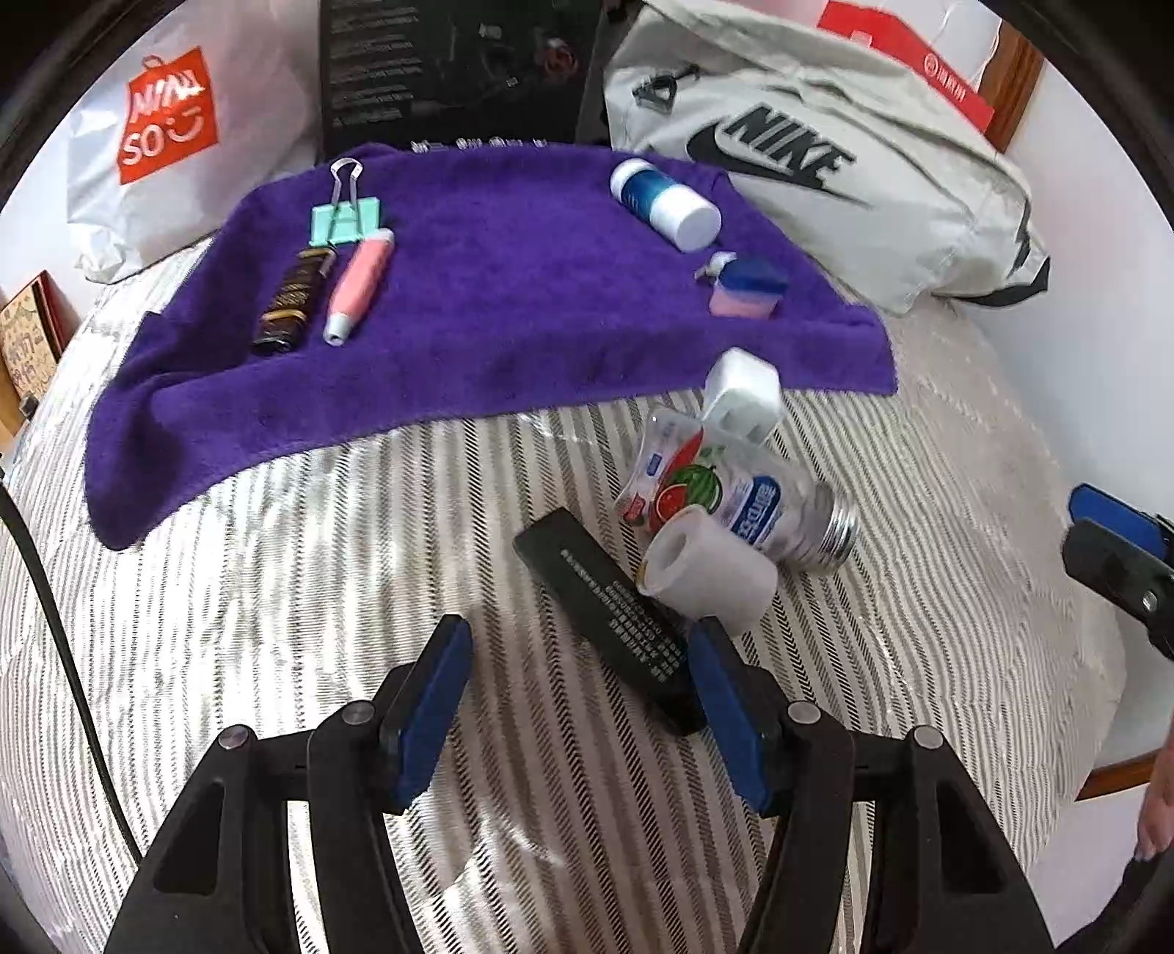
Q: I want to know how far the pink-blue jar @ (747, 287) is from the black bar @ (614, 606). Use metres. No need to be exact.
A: approximately 0.16 metres
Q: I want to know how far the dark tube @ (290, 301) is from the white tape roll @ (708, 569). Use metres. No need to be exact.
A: approximately 0.21 metres
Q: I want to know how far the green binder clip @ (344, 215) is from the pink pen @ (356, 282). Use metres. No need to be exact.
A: approximately 0.07 metres
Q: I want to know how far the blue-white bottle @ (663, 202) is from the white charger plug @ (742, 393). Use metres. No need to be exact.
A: approximately 0.15 metres
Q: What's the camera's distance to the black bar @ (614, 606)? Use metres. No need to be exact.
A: approximately 0.13 metres
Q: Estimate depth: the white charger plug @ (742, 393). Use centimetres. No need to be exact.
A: approximately 16 centimetres
